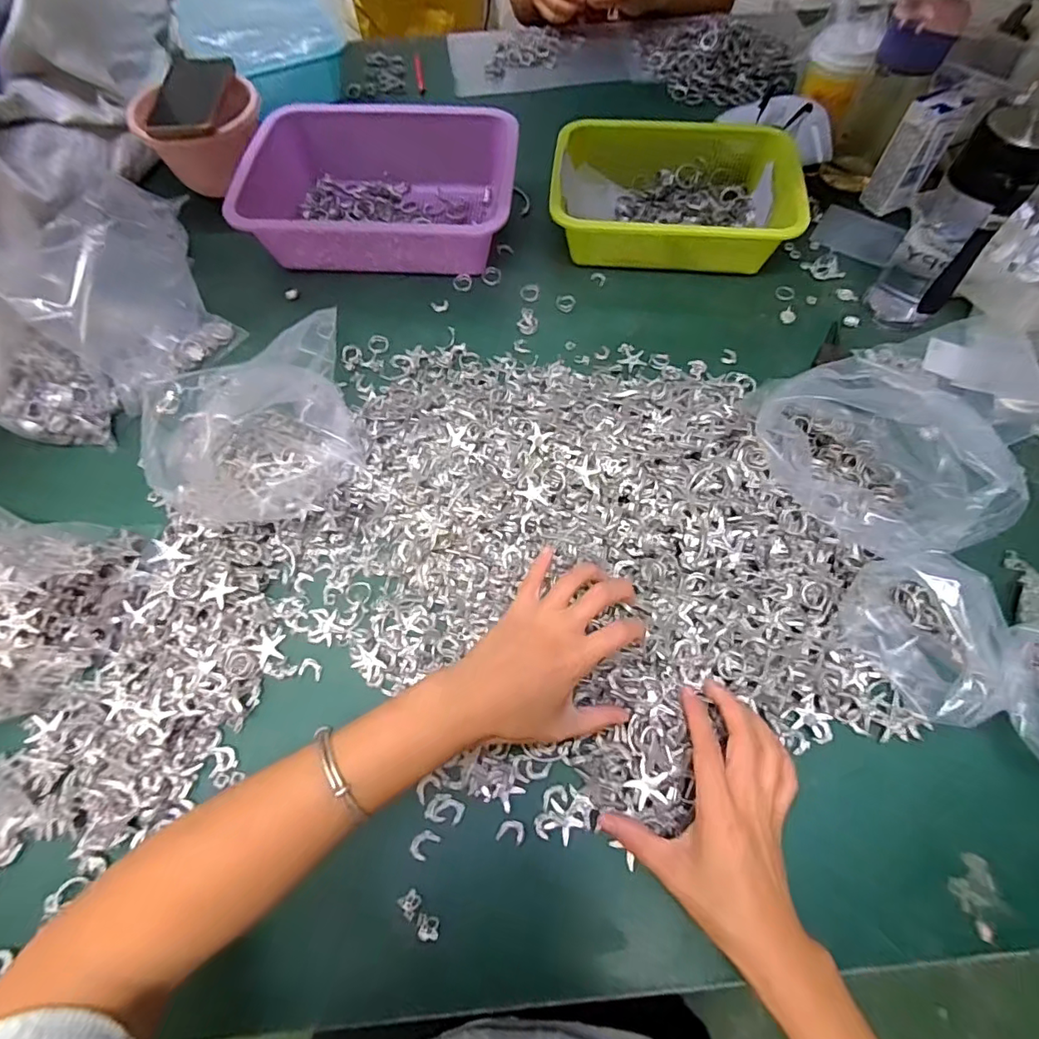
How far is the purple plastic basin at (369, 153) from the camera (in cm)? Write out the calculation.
Edges: (230, 185), (513, 194)
Actual size ≈ 33.5 cm
Size in the image = √((513 − 230)² + (194 − 185)²) = 283 px
Focal length ≈ 530 px
Depth = focal length × actual size / size in the image = 530 × 33.5 / 283 = 62.7 cm
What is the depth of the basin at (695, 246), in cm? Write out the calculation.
Edges: (549, 189), (809, 202)
Actual size ≈ 30.0 cm
Size in the image = √((809 − 549)² + (202 − 189)²) = 260 px
Depth = focal length × actual size / size in the image = 530 × 30.0 / 260 = 61.2 cm
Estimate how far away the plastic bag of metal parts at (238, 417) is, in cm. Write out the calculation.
Edges: (148, 485), (343, 394)
Actual size ≈ 17.5 cm
Size in the image = √((343 − 148)² + (485 − 394)²) = 215 px
Depth = focal length × actual size / size in the image = 530 × 17.5 / 215 = 43.1 cm
